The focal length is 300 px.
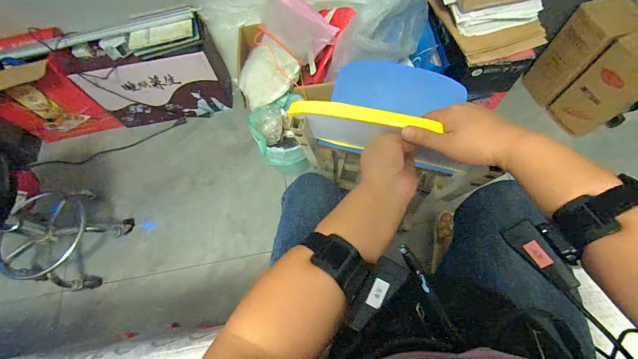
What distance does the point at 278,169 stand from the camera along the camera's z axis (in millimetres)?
1192

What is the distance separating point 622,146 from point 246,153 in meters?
1.510

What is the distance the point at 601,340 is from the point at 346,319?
1.209 ft

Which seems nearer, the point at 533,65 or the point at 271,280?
the point at 271,280

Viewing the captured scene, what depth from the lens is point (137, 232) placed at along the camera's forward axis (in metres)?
1.129

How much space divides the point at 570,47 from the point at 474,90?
1.390 ft

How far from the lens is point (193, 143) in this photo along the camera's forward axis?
3.962ft

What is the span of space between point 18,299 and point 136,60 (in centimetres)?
101.7

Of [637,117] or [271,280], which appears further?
[637,117]

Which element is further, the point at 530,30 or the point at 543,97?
the point at 543,97

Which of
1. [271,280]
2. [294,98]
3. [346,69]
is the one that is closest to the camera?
[271,280]

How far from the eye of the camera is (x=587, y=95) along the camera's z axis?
3.493ft

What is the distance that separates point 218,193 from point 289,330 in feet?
2.864

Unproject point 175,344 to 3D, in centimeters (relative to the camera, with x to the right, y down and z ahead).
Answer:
(-26.1, 30.0, 54.1)

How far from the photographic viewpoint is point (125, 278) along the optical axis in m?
1.031

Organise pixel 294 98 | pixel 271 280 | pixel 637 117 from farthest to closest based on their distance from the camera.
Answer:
pixel 637 117, pixel 294 98, pixel 271 280

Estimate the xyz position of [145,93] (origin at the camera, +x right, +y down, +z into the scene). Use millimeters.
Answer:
(-691, -341, 1185)

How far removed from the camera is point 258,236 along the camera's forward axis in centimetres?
112.4

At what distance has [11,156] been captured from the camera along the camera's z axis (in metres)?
1.159

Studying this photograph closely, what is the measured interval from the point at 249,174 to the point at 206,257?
0.326m

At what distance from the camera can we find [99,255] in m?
1.071

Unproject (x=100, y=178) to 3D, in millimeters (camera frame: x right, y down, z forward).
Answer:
(-821, -4, 1118)

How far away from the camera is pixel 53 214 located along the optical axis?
103.3 cm
